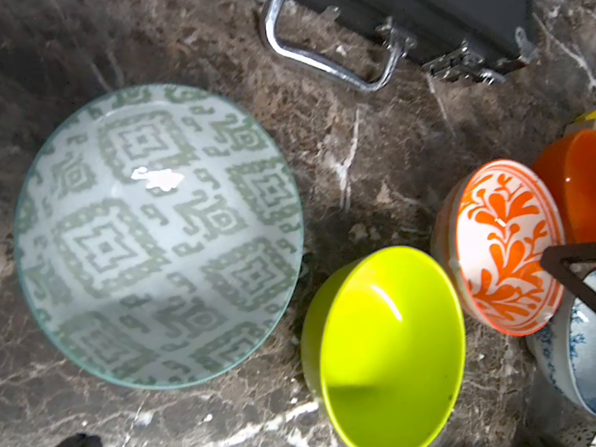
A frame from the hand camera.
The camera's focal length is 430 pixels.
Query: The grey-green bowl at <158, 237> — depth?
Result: 21.6 centimetres
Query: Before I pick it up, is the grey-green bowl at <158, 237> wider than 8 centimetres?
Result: yes
